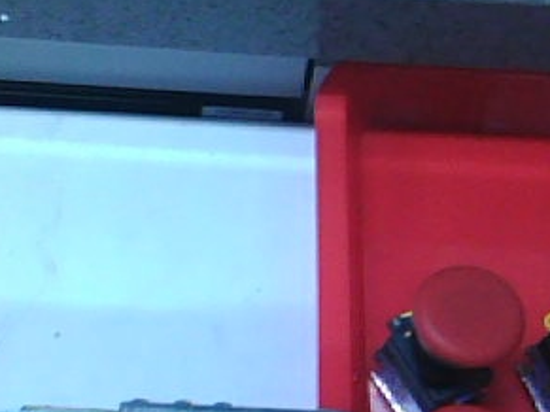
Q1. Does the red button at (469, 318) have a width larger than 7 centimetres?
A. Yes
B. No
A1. B.

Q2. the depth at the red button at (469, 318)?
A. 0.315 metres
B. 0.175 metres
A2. A.

